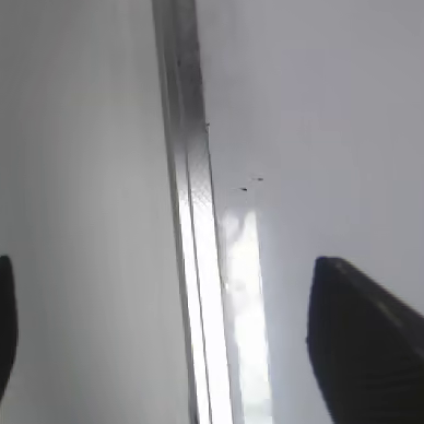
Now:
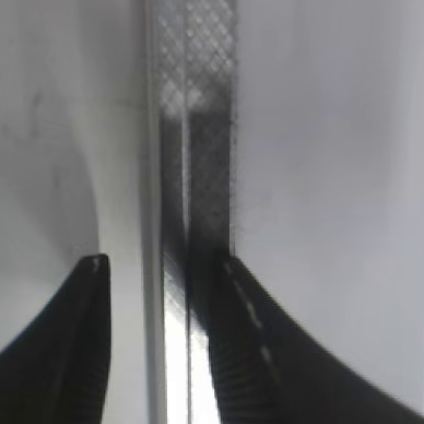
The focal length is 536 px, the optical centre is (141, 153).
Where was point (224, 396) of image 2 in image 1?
on the gripper
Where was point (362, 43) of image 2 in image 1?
out of view
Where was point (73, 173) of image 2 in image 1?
[124, 5]
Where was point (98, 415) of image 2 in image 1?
on the gripper
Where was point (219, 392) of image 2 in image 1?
on the gripper
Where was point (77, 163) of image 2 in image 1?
[125, 0]
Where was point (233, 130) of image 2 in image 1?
out of view
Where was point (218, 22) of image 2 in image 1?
out of view
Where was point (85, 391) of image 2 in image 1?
on the gripper
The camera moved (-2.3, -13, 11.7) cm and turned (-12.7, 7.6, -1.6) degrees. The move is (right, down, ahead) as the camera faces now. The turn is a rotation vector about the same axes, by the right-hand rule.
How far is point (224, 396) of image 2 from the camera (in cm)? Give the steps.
Same point in image 1: it moves with the camera, so can't triangulate
Depth by eye ≈ 10.2 cm
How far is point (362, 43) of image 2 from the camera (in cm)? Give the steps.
Same point in image 1: out of view, so can't triangulate
Depth by eye ≈ 11.1 cm
